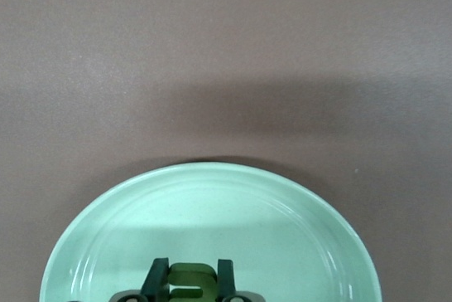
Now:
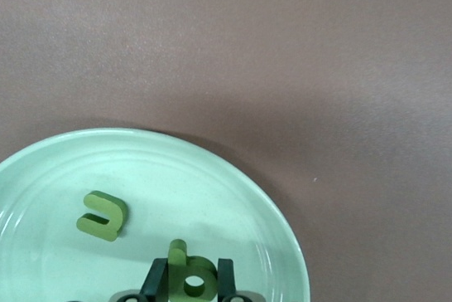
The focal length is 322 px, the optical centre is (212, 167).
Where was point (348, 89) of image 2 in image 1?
[369, 80]
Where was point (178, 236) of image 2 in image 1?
[240, 250]
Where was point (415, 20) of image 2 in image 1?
[419, 2]
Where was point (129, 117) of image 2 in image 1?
[173, 152]
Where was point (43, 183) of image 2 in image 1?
[109, 228]
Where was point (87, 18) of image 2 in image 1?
[119, 73]
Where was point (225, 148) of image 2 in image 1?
[266, 160]
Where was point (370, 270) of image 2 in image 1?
[428, 244]
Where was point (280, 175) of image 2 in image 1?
[322, 173]
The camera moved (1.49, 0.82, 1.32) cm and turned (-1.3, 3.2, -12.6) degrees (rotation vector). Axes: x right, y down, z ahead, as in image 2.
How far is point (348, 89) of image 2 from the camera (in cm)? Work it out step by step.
In image 1: (369, 80)
Lens distortion: small
Corrected for the turn = (369, 80) rotated by (1.3, -3.2, 12.6) degrees = (364, 108)
Disparity in y = 108 - 89 = 19 px
Pixels from centre = 108 - 167 = -59 px
Depth = (focal length * move down - pixels from centre * move ahead) / disparity = (322 * 0.82 - (-59) * 1.32) / 19 = (264.04 - (-77.88)) / 19 = 341.92 / 19 = 18.0 cm
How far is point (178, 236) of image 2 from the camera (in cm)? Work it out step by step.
In image 1: (240, 250)
Lens distortion: small
Corrected for the turn = (240, 250) rotated by (1.3, -3.2, 12.6) degrees = (204, 244)
Disparity in x = 204 - 178 = 26 px
Pixels from centre = 204 - 212 = -8 px
Depth = (focal length * move right - pixels from centre * move ahead) / disparity = (322 * 1.49 - (-8) * 1.32) / 26 = (479.78 - (-10.56)) / 26 = 490.34 / 26 = 18.9 cm
